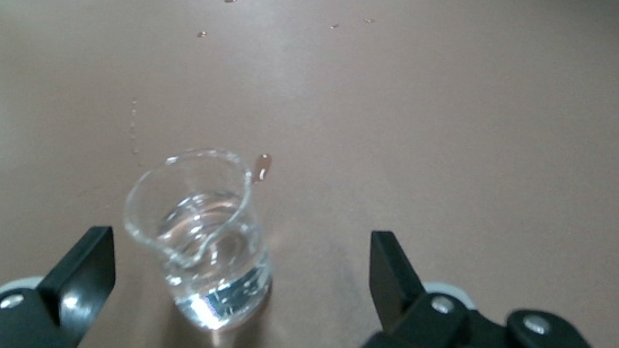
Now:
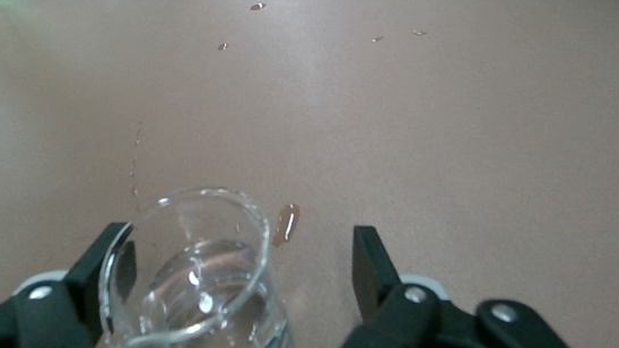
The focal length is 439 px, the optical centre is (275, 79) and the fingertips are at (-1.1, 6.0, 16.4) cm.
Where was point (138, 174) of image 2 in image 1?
[137, 138]
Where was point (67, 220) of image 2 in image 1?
[79, 176]
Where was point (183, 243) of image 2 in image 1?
[184, 193]
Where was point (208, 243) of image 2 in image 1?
[204, 193]
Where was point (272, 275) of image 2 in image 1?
[252, 207]
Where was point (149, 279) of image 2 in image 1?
[160, 221]
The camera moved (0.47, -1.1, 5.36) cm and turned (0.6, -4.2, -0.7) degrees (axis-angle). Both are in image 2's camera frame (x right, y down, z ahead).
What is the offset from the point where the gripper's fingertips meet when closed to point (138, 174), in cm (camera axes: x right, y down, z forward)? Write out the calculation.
Match in image 1: (137, 138)
Lens distortion: small
Without the rotation = (137, 138) rotated by (-0.6, 4.2, 0.7) degrees = (171, 140)
Disparity in y = 140 - 174 = -34 px
Pixels from centre = 140 - 79 = 61 px
Depth = (focal length × move down - pixels from centre × move ahead) / disparity = (439 × (-1.1) - 61 × 5.36) / (-34) = (-482.9 - 326.96) / (-34) = -809.86 / (-34) = 23.8 cm
Right of the camera = (x - centre x) × depth / focal length = (138 - 275) × 23.8 / 439 = -7.4 cm
Down from the camera = (y - centre y) × depth / focal length = (174 - 79) × 23.8 / 439 = 5.2 cm
From the fingertips = (right, down, depth) - fingertips = (-7.4, 5.2, 23.8) - (-1.1, 6.0, 16.4) = (-6.3, -0.8, 7.4) cm
Between the fingers? no
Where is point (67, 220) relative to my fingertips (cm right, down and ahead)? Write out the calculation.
Match in image 1: (79, 176)
Lens distortion: small
Without the rotation = (79, 176) rotated by (-0.6, 4.2, 0.7) degrees = (115, 176)
Disparity in x = 115 - 67 = 48 px
Pixels from centre = 115 - 275 = -160 px
Depth = (focal length × move right - pixels from centre × move ahead) / disparity = (439 × 0.47 - (-160) × 5.36) / 48 = (206.33 - (-857.6)) / 48 = 1063.93 / 48 = 22.2 cm
Right of the camera ≈ -10.6 cm
Down from the camera ≈ 7.2 cm
From the fingertips = (right, down, depth) - fingertips = (-10.6, 7.2, 22.2) - (-1.1, 6.0, 16.4) = (-9.5, 1.2, 5.8) cm
Between the fingers? no
